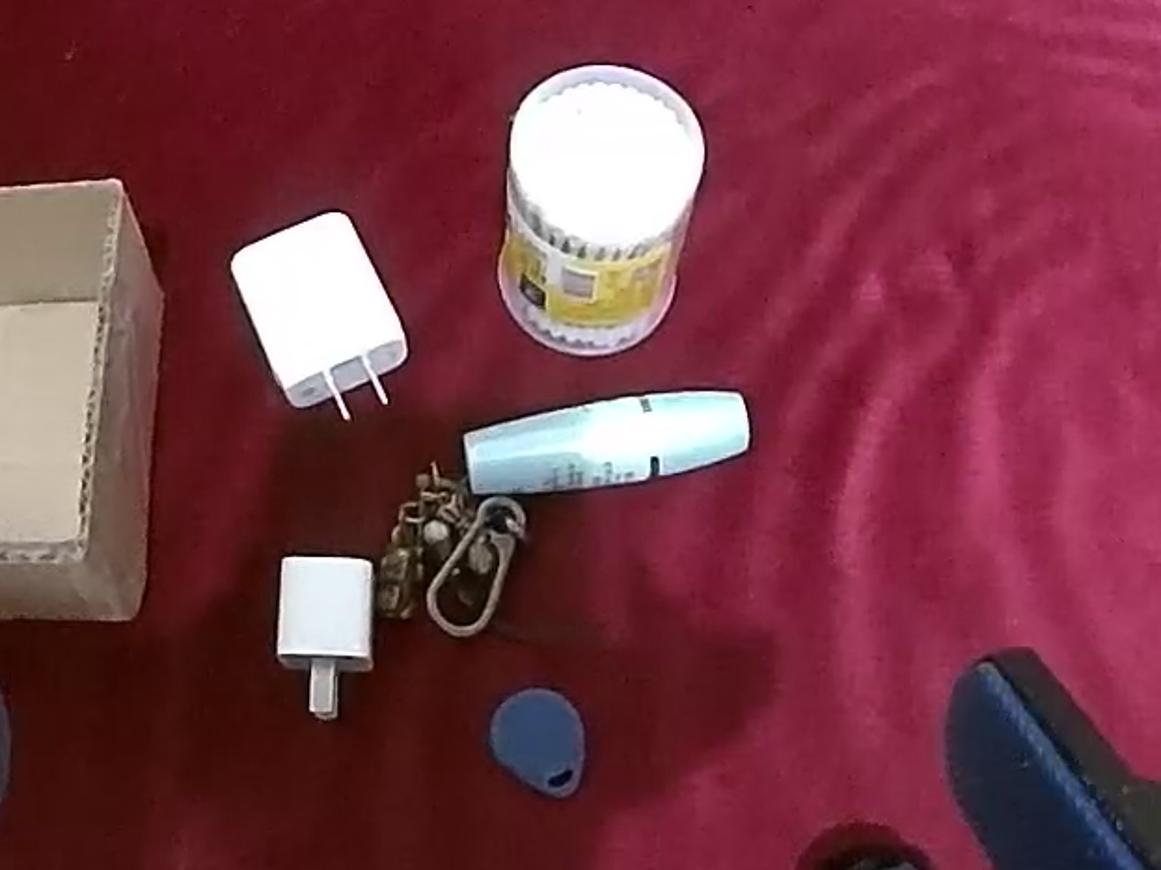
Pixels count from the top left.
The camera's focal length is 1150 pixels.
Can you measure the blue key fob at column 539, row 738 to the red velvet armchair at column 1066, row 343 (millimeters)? 237 mm
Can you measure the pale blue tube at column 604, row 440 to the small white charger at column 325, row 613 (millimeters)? 96 mm
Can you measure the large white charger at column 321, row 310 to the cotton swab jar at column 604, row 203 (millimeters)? 97 mm
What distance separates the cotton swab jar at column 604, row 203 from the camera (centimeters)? 31.4 cm
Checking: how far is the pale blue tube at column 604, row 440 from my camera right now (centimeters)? 33.7 cm
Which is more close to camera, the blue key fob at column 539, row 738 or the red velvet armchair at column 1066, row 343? the blue key fob
